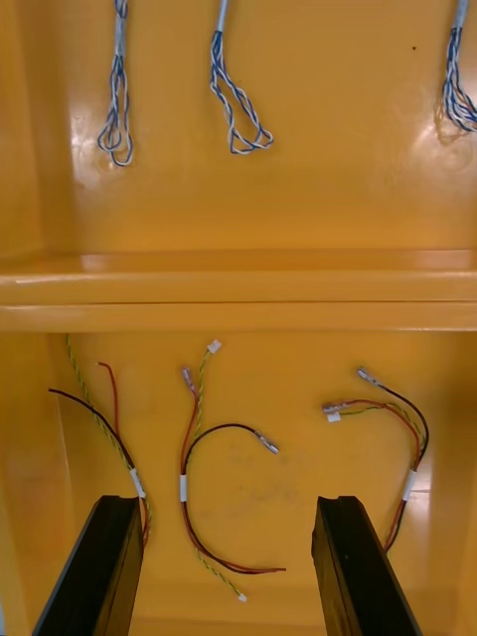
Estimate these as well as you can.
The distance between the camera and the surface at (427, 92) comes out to 220 millimeters.
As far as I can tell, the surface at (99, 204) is 245 millimeters from the camera.
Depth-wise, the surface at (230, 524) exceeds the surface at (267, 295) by 108 millimeters.
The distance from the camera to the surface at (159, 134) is 232 millimeters.
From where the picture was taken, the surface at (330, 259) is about 232 millimeters away.
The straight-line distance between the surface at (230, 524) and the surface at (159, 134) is 278 millimeters.
